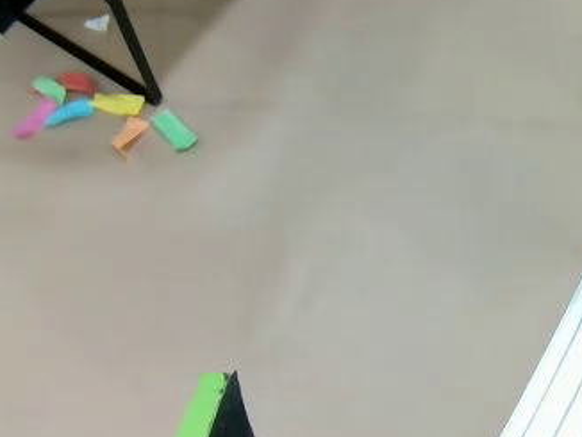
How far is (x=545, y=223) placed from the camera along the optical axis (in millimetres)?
518

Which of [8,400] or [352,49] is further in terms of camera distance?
[352,49]

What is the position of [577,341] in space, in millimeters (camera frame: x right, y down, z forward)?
(295, 132, 621)

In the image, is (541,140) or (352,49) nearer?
(541,140)

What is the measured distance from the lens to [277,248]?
20.69 inches

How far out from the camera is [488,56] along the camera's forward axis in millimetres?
575

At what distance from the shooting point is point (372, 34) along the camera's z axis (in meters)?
0.589

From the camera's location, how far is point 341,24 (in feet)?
1.952

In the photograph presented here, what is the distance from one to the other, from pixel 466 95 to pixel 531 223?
0.433 ft

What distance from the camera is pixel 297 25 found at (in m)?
0.596

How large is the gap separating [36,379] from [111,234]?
13.8cm

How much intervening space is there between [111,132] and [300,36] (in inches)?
7.74

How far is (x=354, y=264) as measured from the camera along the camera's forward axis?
0.517 meters

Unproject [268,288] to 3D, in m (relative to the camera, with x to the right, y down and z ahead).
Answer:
(-0.018, 0.055, 0.515)

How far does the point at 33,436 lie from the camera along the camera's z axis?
1.587 ft

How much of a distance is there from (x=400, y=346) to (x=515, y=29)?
0.327m

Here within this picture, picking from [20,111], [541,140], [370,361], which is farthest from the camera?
[20,111]

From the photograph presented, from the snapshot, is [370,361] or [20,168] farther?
[20,168]

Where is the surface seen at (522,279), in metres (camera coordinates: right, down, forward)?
(0.187, 0.051, 0.503)

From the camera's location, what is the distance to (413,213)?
52.8cm

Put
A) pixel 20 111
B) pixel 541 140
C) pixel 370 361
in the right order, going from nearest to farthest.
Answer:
pixel 370 361, pixel 541 140, pixel 20 111

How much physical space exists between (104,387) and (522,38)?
491 mm

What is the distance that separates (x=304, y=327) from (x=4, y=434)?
0.882 ft
